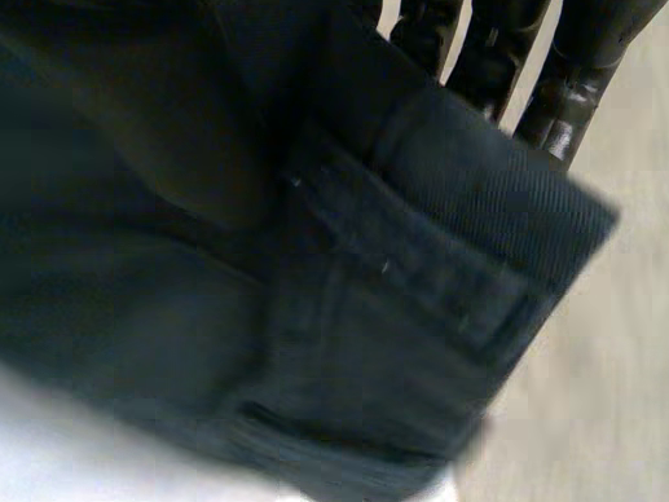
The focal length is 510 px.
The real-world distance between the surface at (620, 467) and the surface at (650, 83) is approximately 394 millimetres.
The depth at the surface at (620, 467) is 497 millimetres.
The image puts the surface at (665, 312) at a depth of 488 millimetres.
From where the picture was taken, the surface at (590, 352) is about 518 millimetres away.
